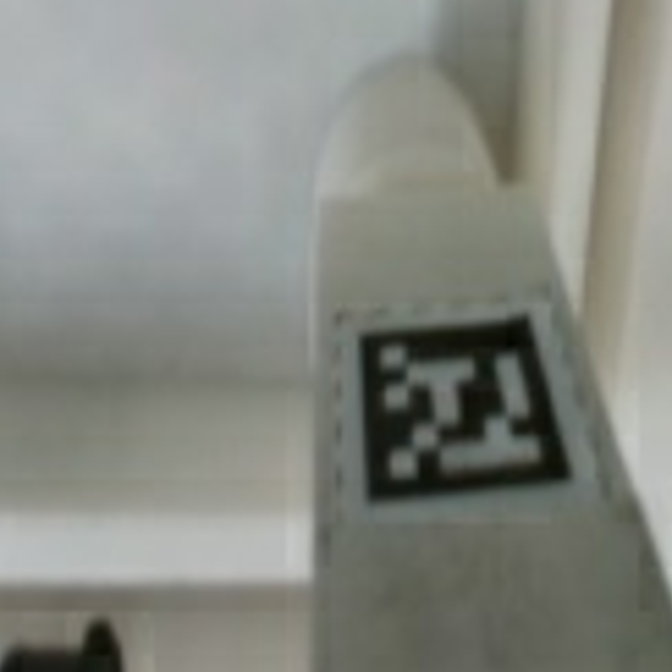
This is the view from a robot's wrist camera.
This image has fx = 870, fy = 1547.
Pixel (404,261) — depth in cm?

About 11 cm.

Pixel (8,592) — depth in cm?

About 15 cm.

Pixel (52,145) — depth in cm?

About 15 cm.

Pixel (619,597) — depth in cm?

About 7 cm.

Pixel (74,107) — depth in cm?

About 15 cm.

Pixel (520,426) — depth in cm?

About 9 cm.

